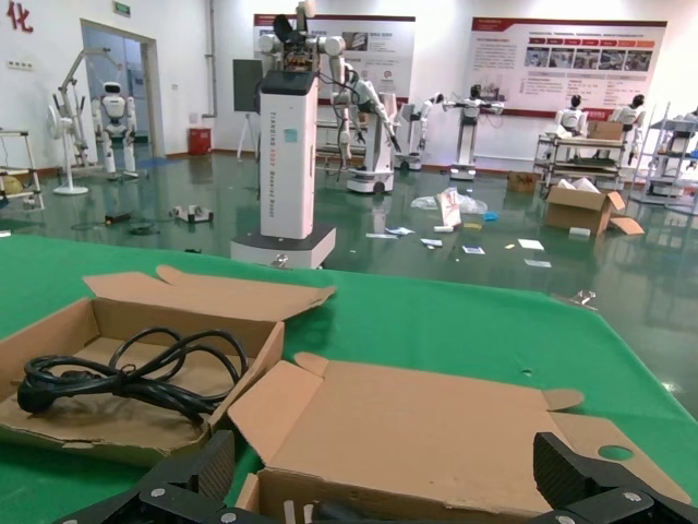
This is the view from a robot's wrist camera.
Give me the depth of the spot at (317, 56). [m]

2.632 m from the camera.

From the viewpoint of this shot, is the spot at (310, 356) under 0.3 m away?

No.

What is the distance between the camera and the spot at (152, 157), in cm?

Its depth is about 681.4 cm.

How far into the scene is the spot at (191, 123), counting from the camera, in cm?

Close to 692.5 cm.

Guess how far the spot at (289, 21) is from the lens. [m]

Depth: 2.468 m.

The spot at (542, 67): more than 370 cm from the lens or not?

Yes.

